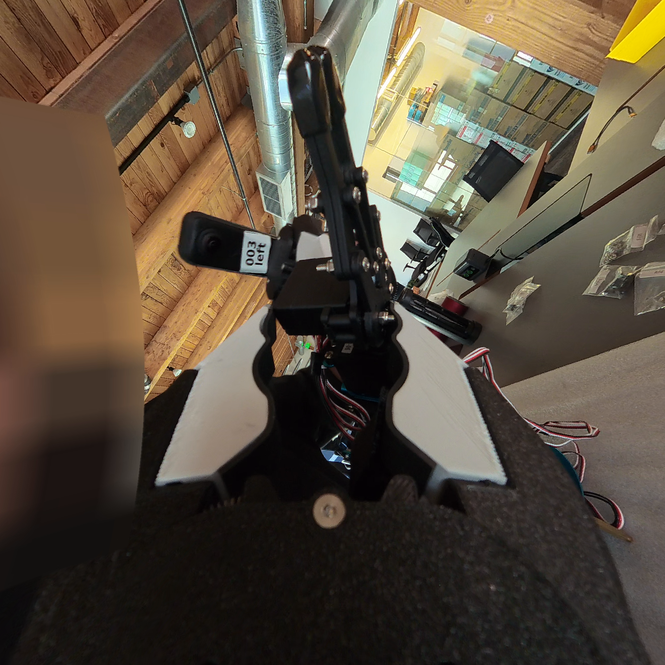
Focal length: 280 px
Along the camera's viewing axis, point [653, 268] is 27.8 centimeters out.
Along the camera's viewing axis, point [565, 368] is 33.1 centimeters out.
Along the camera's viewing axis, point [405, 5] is 322.8 centimeters out.
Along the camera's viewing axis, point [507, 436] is 6.9 centimeters out.
